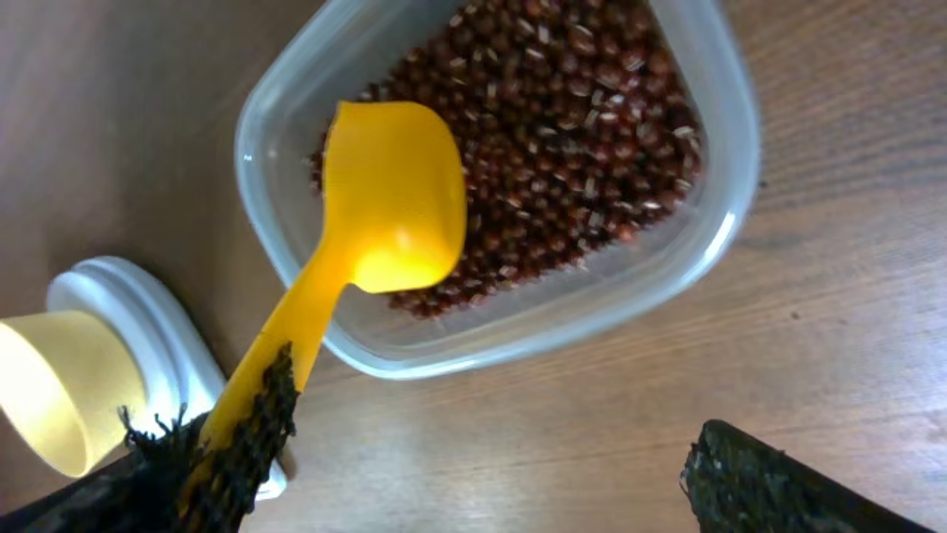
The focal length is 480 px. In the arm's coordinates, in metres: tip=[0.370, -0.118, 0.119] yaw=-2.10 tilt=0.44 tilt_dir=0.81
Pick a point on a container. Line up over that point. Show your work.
Container: at (360, 34)
Going straight down, the gripper lands at: (551, 322)
Offset right in the image ≈ -0.067 m
Offset up in the image ≈ 0.083 m
Image right, in the arm's axes = (cos(yaw), sin(yaw)) = (cos(-2.10), sin(-2.10)) = (-0.505, -0.863)
Image up, in the arm's axes = (-sin(yaw), cos(yaw)) = (0.863, -0.505)
Move = offset right × image right + offset up × image up = -0.067 × (-0.505, -0.863) + 0.083 × (0.863, -0.505) = (0.105, 0.016) m
Target = tip + move = (0.370, -0.118) + (0.105, 0.016) = (0.475, -0.102) m
Distance to move = √(0.105² + 0.016²) = 0.106 m
Lined up to begin with (within 0.02 m)? 0.106 ≥ 0.02, so no
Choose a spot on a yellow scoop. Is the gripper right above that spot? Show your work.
Yellow scoop: at (392, 184)
Going straight down, the gripper lands at: (551, 322)
Offset right in the image ≈ -0.055 m
Offset up in the image ≈ 0.039 m
Image right, in the arm's axes = (cos(yaw), sin(yaw)) = (cos(-2.10), sin(-2.10)) = (-0.505, -0.863)
Image up, in the arm's axes = (-sin(yaw), cos(yaw)) = (0.863, -0.505)
Move = offset right × image right + offset up × image up = -0.055 × (-0.505, -0.863) + 0.039 × (0.863, -0.505) = (0.061, 0.028) m
Target = tip + move = (0.370, -0.118) + (0.061, 0.028) = (0.431, -0.090) m
Distance to move = √(0.061² + 0.028²) = 0.067 m
Lined up (within 0.02 m)? 0.067 ≥ 0.02, so no
